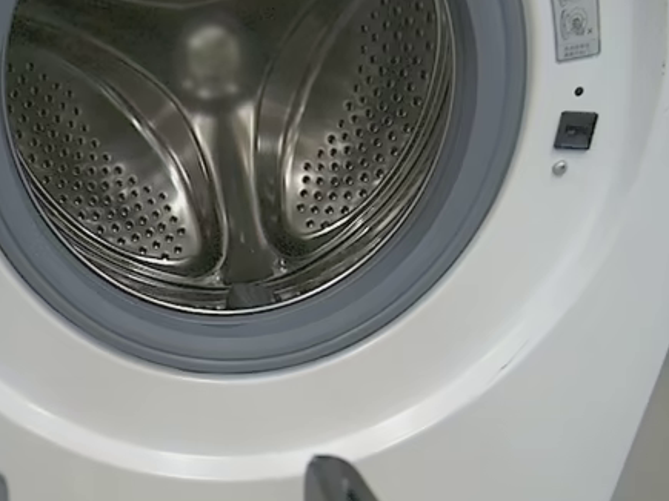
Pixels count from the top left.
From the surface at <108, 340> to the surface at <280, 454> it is 6 in.
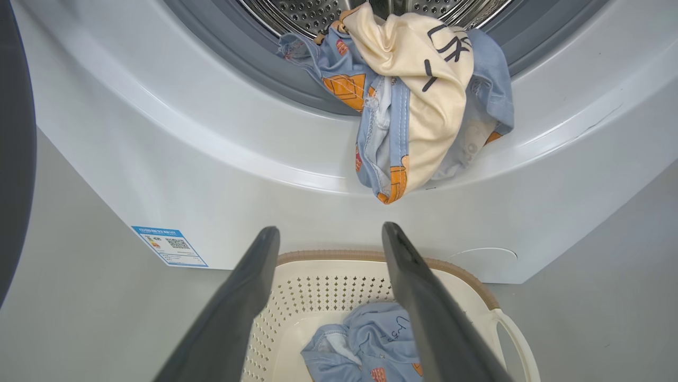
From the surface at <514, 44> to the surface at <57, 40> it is 12 in.
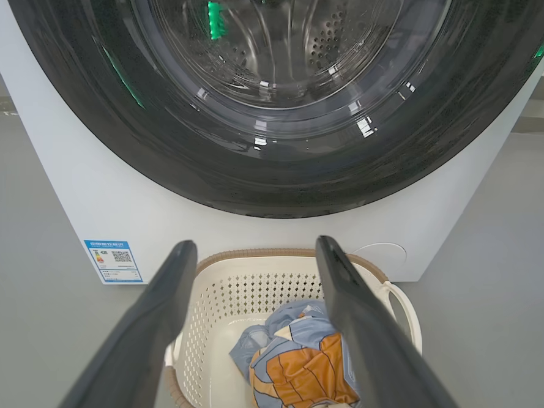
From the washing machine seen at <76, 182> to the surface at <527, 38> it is 20 in.
